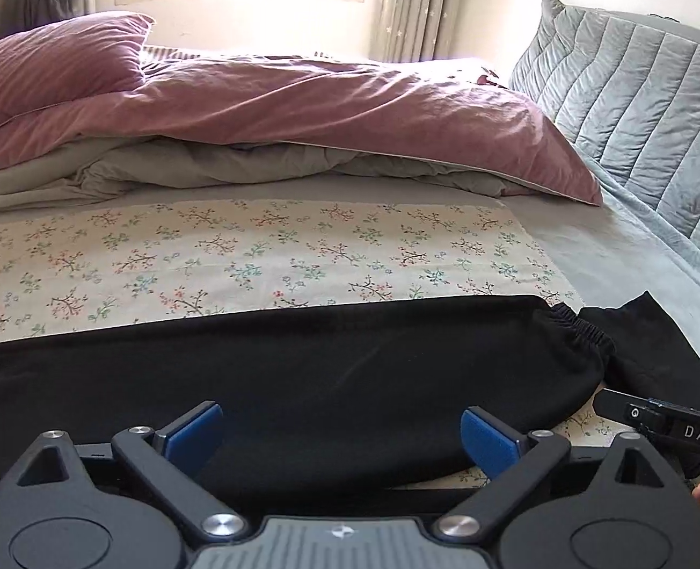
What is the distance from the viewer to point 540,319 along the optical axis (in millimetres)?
477

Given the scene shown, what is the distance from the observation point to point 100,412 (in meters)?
0.282

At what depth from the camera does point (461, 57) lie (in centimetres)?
217.3

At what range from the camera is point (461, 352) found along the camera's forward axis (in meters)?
0.426

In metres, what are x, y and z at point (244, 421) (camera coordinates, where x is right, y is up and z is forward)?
(-0.089, -0.114, 0.314)

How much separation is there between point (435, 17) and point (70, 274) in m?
2.436

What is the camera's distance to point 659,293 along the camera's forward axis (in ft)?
2.074

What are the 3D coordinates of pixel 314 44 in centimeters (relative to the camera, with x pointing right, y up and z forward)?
(-20.6, 148.1, 214.4)

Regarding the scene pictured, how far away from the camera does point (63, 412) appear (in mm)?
269

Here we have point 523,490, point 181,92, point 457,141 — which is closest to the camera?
point 523,490

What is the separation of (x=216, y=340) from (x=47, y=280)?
273mm

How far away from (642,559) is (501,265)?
1.919ft

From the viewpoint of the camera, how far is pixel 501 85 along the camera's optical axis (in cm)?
115.2

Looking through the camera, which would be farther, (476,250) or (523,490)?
(476,250)

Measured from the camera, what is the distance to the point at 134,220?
0.545 metres

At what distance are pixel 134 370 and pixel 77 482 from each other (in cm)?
31.2

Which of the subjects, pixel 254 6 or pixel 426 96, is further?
pixel 254 6

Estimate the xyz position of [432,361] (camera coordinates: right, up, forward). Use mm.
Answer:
(87, -80, 409)

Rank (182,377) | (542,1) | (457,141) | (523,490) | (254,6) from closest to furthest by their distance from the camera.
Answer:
(523,490), (182,377), (457,141), (542,1), (254,6)

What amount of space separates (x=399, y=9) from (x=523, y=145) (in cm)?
173.5

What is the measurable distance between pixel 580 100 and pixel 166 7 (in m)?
2.206

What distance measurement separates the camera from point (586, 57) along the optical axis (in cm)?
111.3
